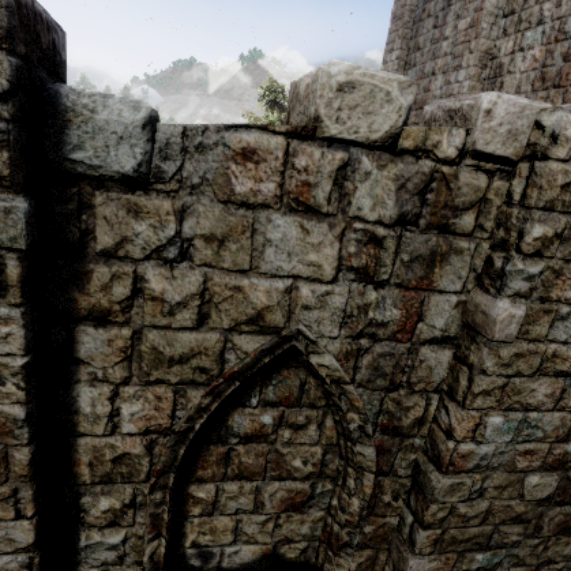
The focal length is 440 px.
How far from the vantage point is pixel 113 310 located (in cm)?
304

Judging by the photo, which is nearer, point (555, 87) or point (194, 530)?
point (194, 530)

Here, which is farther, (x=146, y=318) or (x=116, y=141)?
(x=146, y=318)

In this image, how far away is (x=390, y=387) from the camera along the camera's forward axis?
383 cm

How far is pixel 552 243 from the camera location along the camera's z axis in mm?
3374

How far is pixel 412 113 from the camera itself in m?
16.2

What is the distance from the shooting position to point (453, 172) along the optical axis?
340 centimetres

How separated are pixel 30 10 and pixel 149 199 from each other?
113cm

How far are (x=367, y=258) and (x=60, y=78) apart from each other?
2.56 m

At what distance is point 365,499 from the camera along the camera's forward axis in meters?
4.12

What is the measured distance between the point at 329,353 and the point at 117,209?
1907 millimetres

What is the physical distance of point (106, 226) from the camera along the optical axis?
9.47ft

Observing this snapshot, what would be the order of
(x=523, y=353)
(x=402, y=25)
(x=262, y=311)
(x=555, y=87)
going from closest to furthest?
(x=262, y=311)
(x=523, y=353)
(x=555, y=87)
(x=402, y=25)

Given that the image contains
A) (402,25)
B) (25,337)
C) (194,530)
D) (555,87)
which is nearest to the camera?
(25,337)

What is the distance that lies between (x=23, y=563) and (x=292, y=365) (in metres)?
2.60

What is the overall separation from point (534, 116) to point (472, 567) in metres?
4.26

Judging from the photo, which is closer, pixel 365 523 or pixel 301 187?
pixel 301 187

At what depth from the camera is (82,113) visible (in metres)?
2.65

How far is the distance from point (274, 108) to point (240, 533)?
2581 cm

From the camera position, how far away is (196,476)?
154 inches

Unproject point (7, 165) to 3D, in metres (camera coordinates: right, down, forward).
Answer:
(-1.48, -0.63, 2.35)

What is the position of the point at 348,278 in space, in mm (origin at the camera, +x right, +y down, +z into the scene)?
(483, -38, 3428)

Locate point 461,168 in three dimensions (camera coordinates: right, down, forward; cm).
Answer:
(130, -85, 340)
